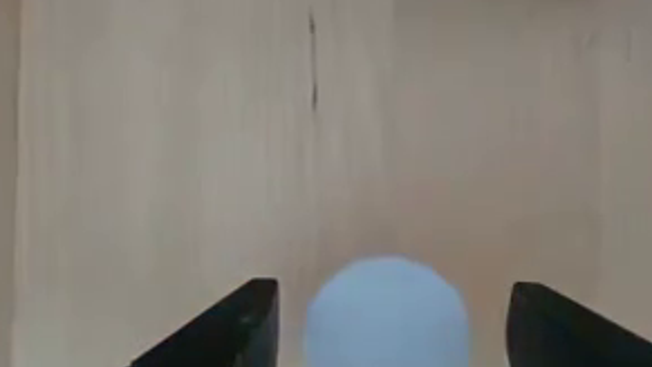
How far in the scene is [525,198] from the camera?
0.168 metres

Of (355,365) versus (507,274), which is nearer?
(355,365)

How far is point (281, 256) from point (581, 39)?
0.284 feet

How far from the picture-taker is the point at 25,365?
0.176 metres

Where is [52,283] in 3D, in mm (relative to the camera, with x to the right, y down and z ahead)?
(-67, 24, 177)

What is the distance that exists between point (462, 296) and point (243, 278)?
2.04 inches

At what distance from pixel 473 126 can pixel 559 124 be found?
2.0cm

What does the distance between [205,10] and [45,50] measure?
41 mm

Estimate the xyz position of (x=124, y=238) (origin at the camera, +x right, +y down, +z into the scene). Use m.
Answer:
(-0.049, 0.013, 0.176)

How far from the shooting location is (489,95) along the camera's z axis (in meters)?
0.170

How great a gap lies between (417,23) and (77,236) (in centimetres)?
9.7

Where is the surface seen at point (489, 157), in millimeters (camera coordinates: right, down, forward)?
(38, -6, 169)

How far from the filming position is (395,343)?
108 mm

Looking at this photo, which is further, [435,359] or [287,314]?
[287,314]

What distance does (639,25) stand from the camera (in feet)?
0.548

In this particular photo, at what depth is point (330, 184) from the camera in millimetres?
172

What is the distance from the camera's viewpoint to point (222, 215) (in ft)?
0.572

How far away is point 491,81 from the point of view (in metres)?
0.170

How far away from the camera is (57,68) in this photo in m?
0.180

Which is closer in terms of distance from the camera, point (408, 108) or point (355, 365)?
point (355, 365)

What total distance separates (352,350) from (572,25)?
0.332ft
